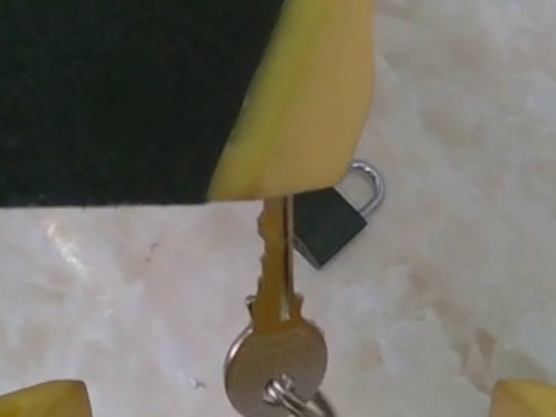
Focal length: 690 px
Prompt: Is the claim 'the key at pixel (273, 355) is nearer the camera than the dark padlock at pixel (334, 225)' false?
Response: no

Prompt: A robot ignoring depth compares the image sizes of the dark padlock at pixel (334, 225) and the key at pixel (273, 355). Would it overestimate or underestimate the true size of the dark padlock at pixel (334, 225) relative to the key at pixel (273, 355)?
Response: underestimate

